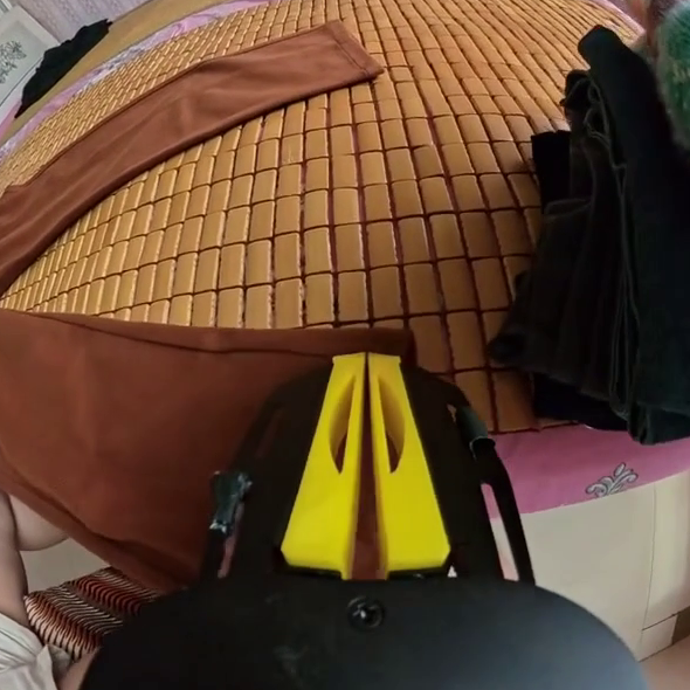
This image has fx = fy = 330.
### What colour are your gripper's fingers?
My gripper's fingers are bright yellow.

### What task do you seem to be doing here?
It looks like clothes are being folded, with a brown garment being handled at the moment.

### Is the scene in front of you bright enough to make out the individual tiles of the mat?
Yes, the scene is lit well enough that the individual tiles are clearly visible.

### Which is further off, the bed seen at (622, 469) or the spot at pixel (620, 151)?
bed seen at (622, 469)

